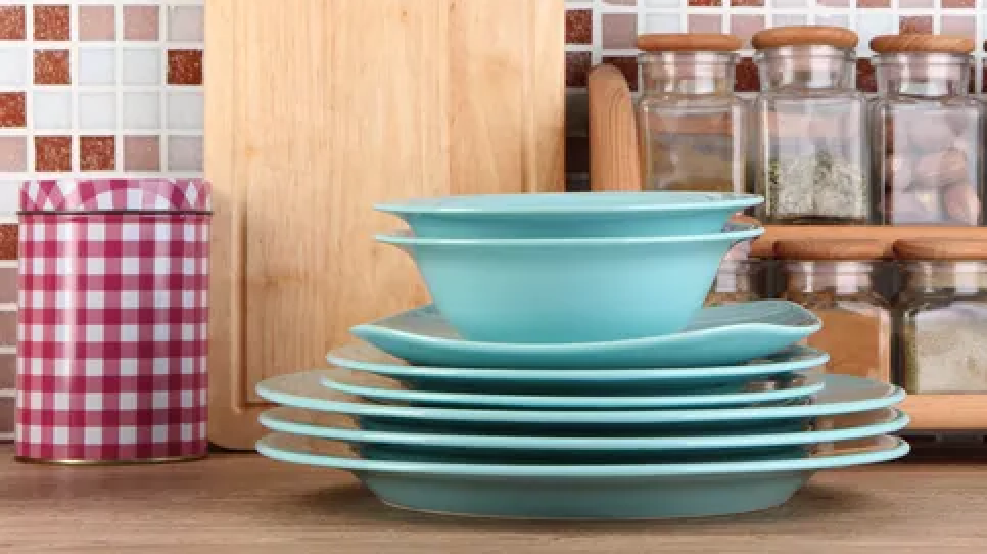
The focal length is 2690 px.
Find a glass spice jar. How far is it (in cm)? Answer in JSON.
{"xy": [810, 127], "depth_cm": 139.2}
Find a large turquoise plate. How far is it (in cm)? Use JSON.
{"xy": [581, 483], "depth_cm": 107.6}
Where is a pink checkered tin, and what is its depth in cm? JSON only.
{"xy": [113, 321], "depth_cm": 132.9}
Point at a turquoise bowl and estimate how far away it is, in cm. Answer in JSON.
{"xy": [571, 283], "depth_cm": 108.3}
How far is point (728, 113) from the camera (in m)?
1.402
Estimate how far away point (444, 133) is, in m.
1.409
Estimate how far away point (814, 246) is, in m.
1.323
